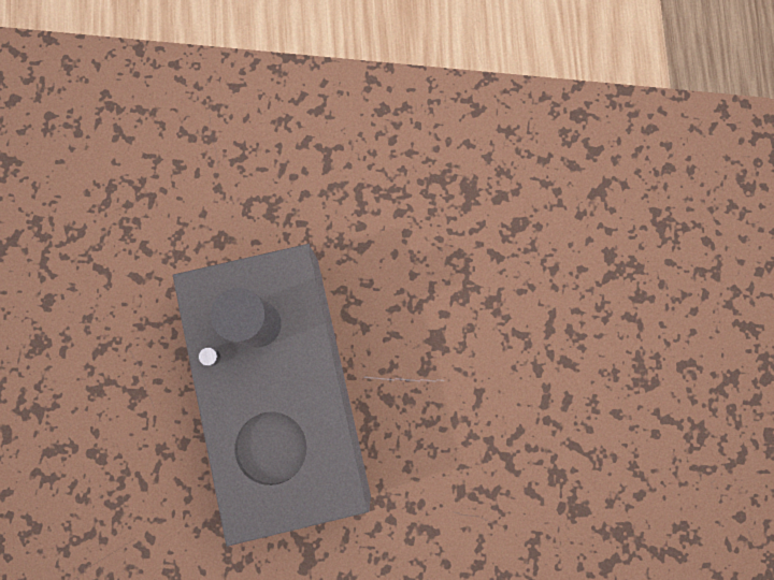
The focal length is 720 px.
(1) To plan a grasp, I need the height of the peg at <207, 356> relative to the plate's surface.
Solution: 0.7 cm
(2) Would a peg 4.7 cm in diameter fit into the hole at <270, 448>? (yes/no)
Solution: no
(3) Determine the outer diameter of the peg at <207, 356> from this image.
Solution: 0.6 cm
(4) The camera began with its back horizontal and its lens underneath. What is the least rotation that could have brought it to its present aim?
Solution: 7 deg
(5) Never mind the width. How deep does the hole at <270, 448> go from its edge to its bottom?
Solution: 0.5 cm
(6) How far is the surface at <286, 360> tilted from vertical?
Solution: 90 deg
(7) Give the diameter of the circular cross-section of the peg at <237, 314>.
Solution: 1.7 cm
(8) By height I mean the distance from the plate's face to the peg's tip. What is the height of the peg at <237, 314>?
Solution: 3.8 cm
